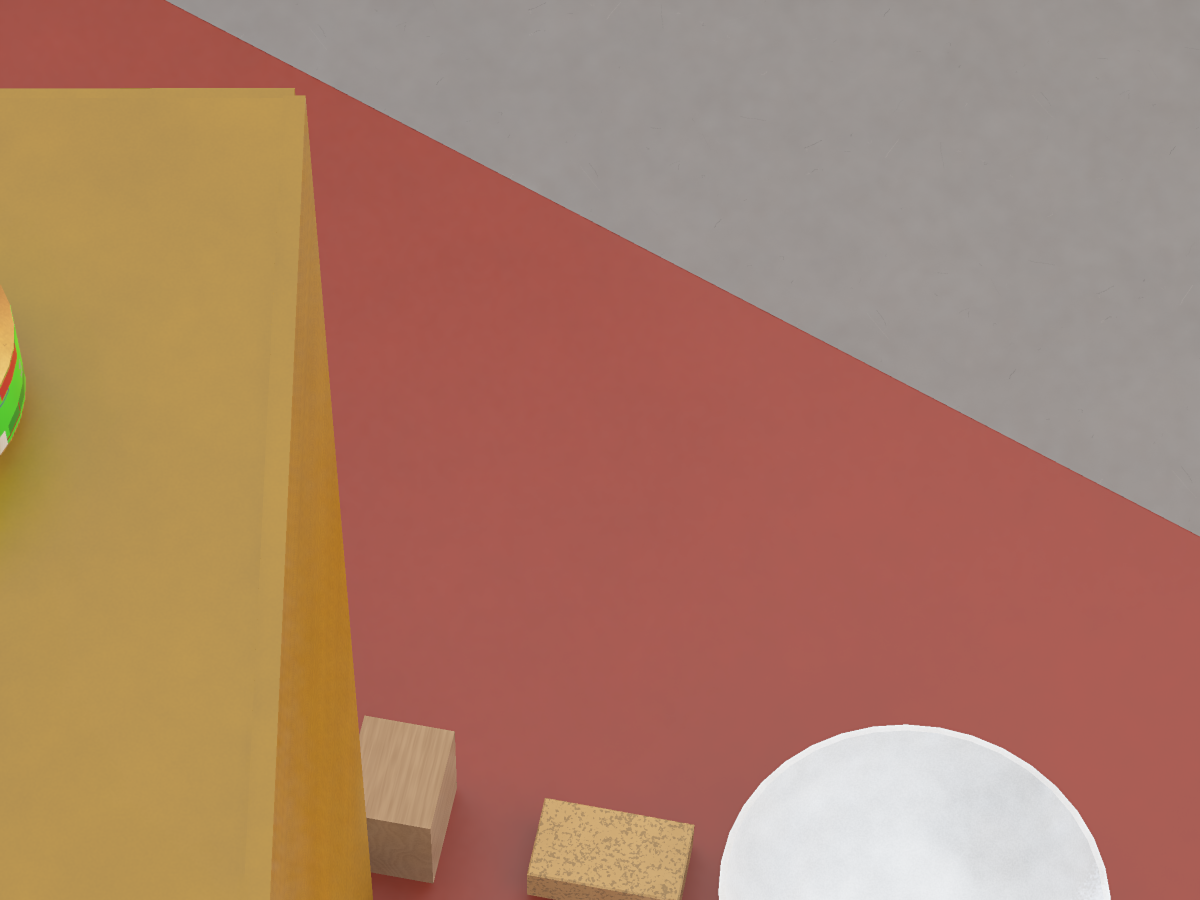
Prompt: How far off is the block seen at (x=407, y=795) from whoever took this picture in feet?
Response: 5.0 ft, roughly.

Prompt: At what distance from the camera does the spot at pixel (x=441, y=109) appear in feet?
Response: 8.8 ft from the camera.

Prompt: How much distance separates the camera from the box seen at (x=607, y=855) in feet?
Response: It's 5.0 ft away.

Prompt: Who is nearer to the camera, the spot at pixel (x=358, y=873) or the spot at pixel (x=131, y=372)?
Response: Looks like the spot at pixel (x=131, y=372).

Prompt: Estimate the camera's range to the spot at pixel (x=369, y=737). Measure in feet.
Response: I'd say 5.0 ft.

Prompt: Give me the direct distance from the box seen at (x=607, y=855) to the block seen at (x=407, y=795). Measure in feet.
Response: 0.3 ft

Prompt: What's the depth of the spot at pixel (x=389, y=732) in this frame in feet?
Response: Close to 5.0 ft.

